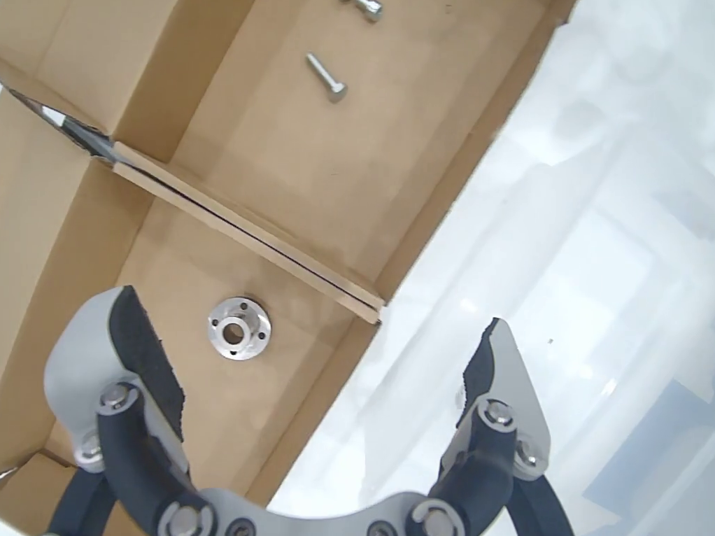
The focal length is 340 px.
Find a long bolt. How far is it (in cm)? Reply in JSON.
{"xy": [325, 79], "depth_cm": 25.6}
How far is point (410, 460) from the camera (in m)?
0.314
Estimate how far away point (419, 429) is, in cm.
30.8
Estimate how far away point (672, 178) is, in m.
0.263
